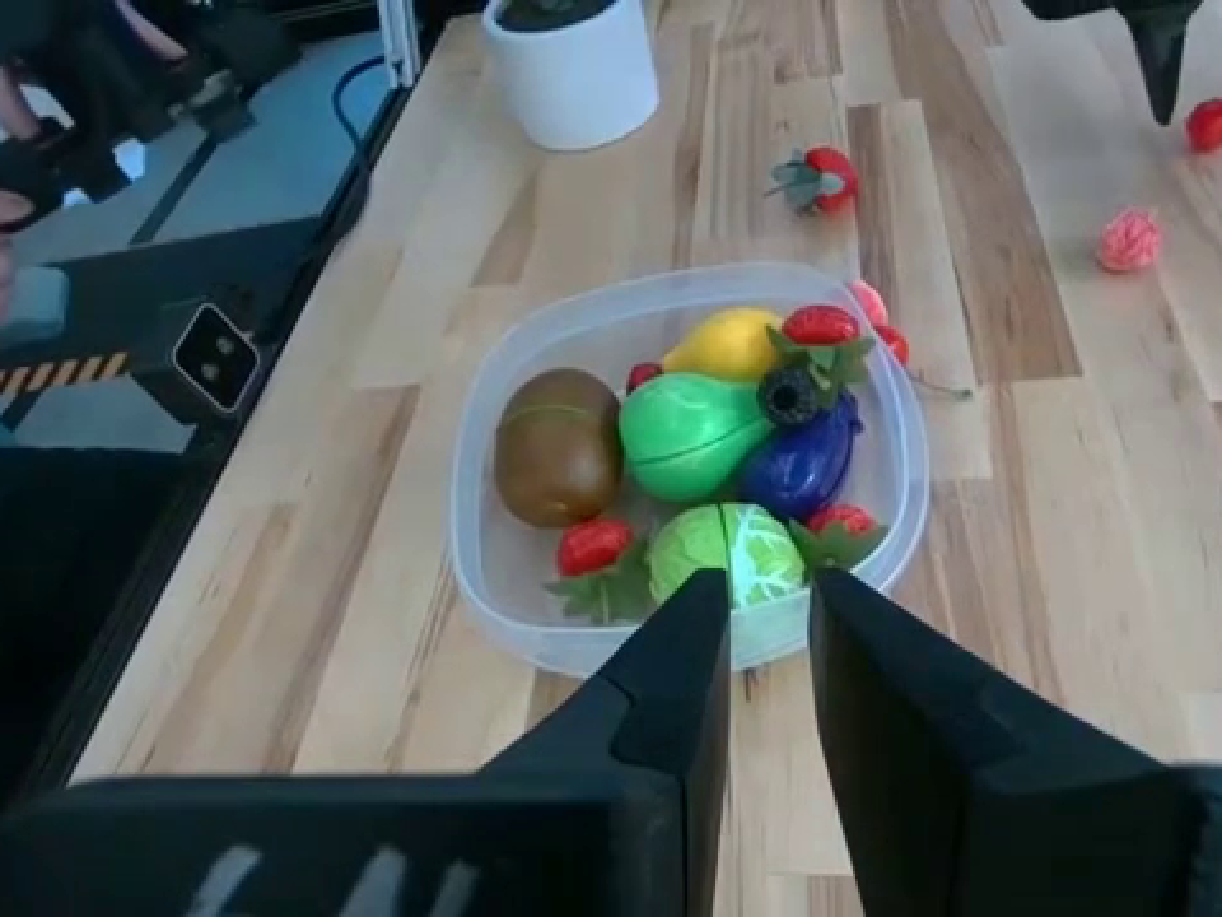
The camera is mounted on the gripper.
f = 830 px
1. If a laser pointer's dot moved from the tupperware to the leafy red strawberry at pixel (818, 179) on a screen displaying this picture, would it travel left or right?
right
2. If the arm picks up the tupperware and sets it down on the leafy red strawberry at pixel (818, 179), is its sideways motion in the image leftward?
no
3. Does the leafy red strawberry at pixel (818, 179) fall short of being as close to the camera as the purple eggplant?
yes
4. A puck slides from the purple eggplant horizontally toward the left border of the image. Will it go over the image's central vertical line?
yes
